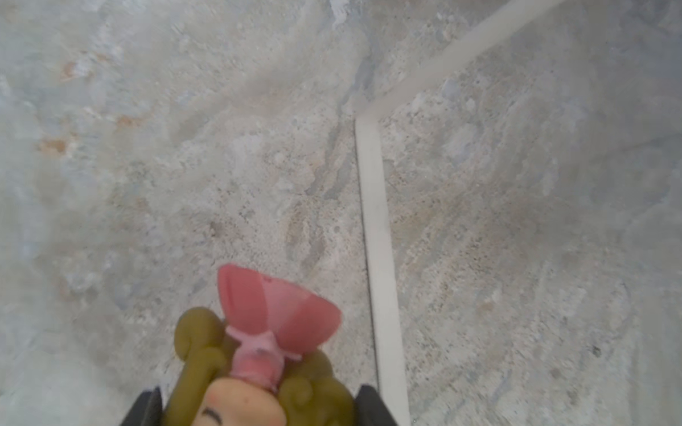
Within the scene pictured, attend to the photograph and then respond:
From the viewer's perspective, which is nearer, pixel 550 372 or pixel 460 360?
pixel 460 360

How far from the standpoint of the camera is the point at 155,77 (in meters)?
0.135

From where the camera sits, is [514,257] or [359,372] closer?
[359,372]

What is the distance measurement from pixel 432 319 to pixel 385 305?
1.01 inches

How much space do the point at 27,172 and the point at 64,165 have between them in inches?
0.47

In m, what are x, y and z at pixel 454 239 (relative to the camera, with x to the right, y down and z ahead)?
(0.049, 0.011, 0.194)

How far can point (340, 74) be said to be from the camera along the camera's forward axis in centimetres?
17.5

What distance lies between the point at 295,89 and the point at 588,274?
0.573ft

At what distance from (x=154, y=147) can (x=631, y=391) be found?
254 millimetres

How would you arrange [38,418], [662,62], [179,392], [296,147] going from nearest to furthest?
[179,392], [38,418], [296,147], [662,62]

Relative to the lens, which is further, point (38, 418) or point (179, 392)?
point (38, 418)

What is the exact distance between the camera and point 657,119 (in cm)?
27.6

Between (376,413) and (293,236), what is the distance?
0.084m

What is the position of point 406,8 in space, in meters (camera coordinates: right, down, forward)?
(0.030, -0.096, 0.198)

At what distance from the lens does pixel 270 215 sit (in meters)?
0.152

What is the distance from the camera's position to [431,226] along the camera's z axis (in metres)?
0.189

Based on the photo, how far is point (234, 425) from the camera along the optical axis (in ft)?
0.256

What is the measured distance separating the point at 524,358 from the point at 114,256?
0.186 m

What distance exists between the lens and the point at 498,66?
222mm

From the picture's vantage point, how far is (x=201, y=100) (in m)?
0.143

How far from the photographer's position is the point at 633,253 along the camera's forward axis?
0.249 metres

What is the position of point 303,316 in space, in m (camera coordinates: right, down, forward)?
(-0.009, 0.022, 0.087)

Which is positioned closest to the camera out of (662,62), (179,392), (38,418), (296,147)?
(179,392)
